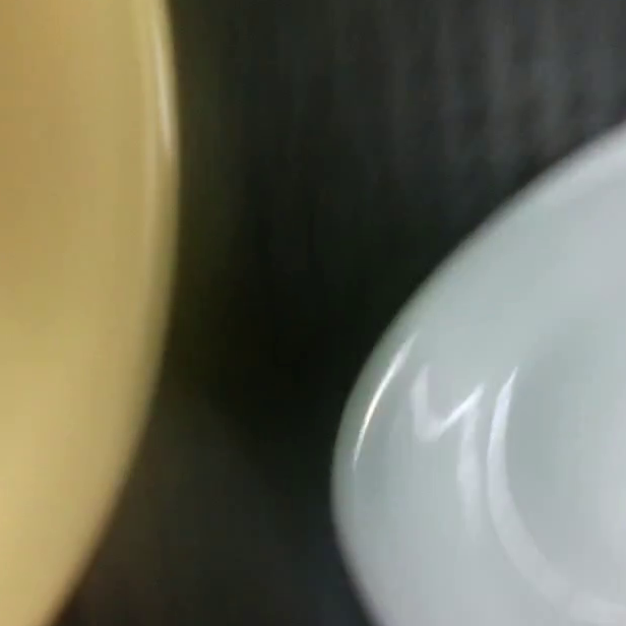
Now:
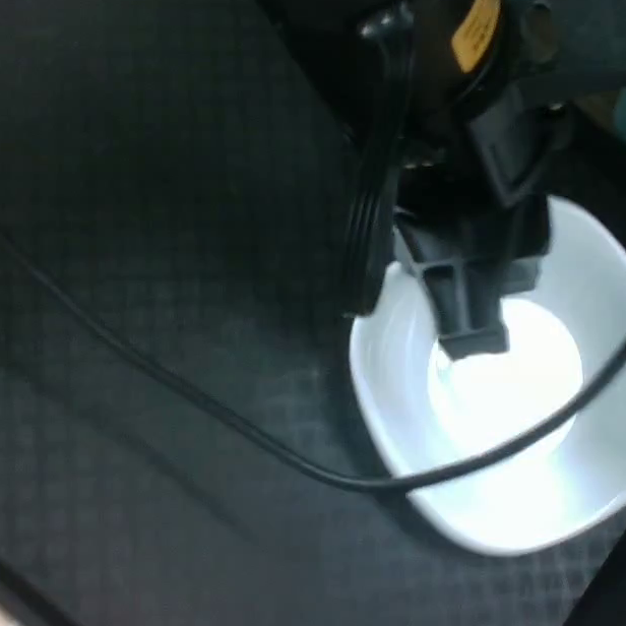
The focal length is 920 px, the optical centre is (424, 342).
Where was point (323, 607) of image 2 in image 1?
out of view
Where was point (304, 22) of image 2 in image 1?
moved
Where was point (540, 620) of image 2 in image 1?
out of view
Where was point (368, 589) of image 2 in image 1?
out of view
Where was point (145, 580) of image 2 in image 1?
out of view
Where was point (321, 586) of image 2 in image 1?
out of view
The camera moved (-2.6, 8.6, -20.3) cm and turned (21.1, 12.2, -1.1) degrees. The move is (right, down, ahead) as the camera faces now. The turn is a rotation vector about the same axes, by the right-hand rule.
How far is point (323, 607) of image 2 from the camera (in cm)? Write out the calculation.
Match in image 1: out of view, so can't triangulate
Estimated depth ≈ 35.3 cm
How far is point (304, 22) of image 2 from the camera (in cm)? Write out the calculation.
Match in image 1: it moved, so can't triangulate
Estimated depth ≈ 22.1 cm
